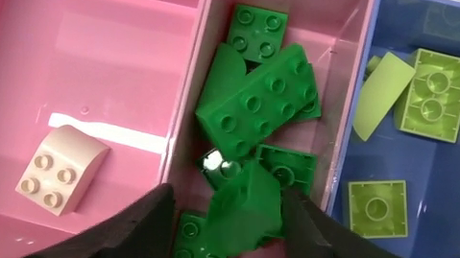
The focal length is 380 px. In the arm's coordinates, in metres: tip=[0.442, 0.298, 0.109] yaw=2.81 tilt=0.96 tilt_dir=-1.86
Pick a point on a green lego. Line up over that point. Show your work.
Green lego: pixel (255, 35)
Going straight down, the gripper lands at: (242, 188)
Offset right in the image ~ 0.009 m
Offset up in the image ~ 0.088 m
Image right, in the arm's axes = (cos(yaw), sin(yaw)) = (cos(2.81), sin(2.81)) = (-0.946, 0.326)
Image up, in the arm's axes = (-sin(yaw), cos(yaw)) = (-0.326, -0.946)
Move = offset right * image right + offset up * image up = 0.009 * (-0.946, 0.326) + 0.088 * (-0.326, -0.946) = (-0.037, -0.080) m
New position = tip + move = (0.442, 0.298) + (-0.037, -0.080) = (0.405, 0.218) m
Length of the move = sqrt((-0.037)**2 + (-0.080)**2) = 0.088 m
Lined up to begin with (within 0.02 m)? 0.088 >= 0.02, so no
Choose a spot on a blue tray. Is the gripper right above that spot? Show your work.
Blue tray: pixel (458, 182)
Going straight down, the gripper lands at: (242, 188)
Offset right in the image ~ 0.116 m
Offset up in the image ~ 0.004 m
Image right, in the arm's axes = (cos(yaw), sin(yaw)) = (cos(2.81), sin(2.81)) = (-0.946, 0.326)
Image up, in the arm's axes = (-sin(yaw), cos(yaw)) = (-0.326, -0.946)
Move = offset right * image right + offset up * image up = 0.116 * (-0.946, 0.326) + 0.004 * (-0.326, -0.946) = (-0.111, 0.034) m
New position = tip + move = (0.442, 0.298) + (-0.111, 0.034) = (0.331, 0.332) m
Length of the move = sqrt((-0.111)**2 + 0.034**2) = 0.116 m
Lined up (within 0.02 m)? 0.116 >= 0.02, so no
